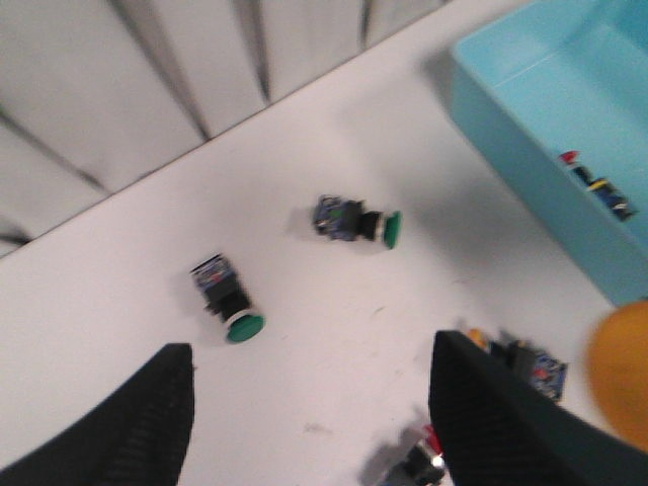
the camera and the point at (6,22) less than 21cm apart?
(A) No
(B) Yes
(A) No
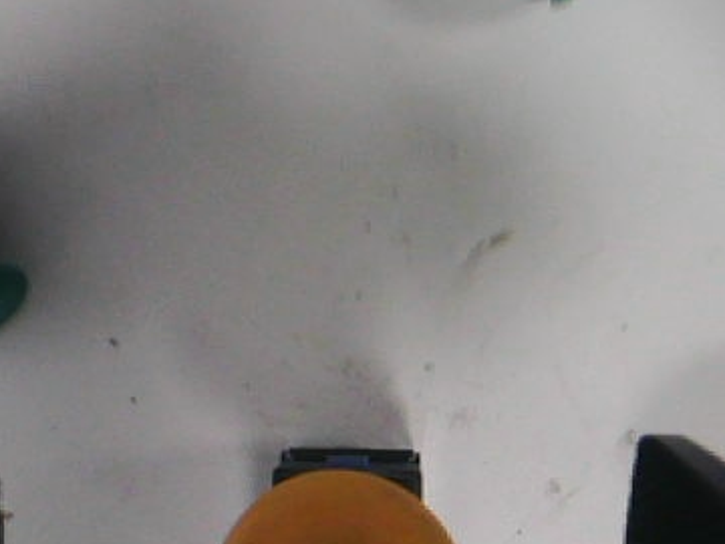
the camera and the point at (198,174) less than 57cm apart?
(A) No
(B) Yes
(B) Yes
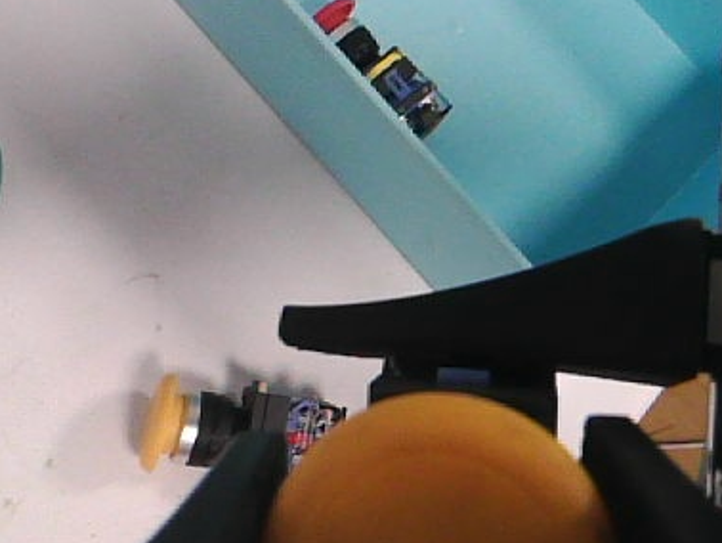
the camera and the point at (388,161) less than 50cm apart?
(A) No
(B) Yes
(B) Yes
